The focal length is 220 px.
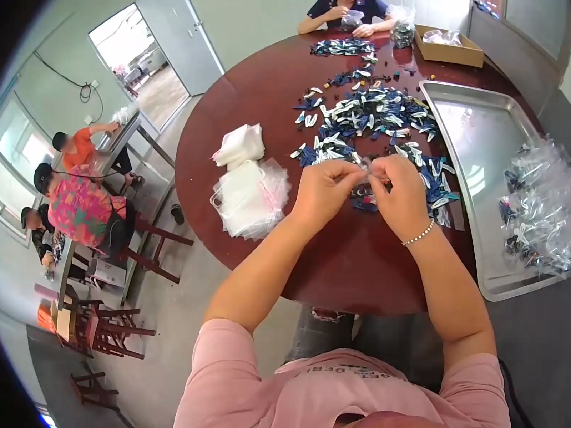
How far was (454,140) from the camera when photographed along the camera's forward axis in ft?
1.32

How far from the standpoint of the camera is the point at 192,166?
0.57 m

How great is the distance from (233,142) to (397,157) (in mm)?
410

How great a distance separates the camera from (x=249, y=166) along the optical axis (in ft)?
1.62

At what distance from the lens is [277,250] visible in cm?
29.6

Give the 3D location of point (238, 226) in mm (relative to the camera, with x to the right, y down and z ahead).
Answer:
(-97, 27, 448)

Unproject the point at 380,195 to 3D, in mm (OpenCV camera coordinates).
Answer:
(132, -25, 286)

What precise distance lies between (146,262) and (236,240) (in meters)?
1.59

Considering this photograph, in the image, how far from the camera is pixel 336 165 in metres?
0.29

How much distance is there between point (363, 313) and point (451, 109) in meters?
0.67

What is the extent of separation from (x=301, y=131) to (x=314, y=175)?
29.2cm

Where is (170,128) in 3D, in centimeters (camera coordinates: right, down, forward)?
(-179.9, -127.8, 284.3)

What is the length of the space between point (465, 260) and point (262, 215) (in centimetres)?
38.3

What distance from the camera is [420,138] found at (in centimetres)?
42.6

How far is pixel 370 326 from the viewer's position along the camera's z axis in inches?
22.27

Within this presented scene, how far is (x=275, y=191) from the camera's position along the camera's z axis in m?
0.46

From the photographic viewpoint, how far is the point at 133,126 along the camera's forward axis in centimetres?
129.4

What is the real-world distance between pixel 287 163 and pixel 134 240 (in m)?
1.71
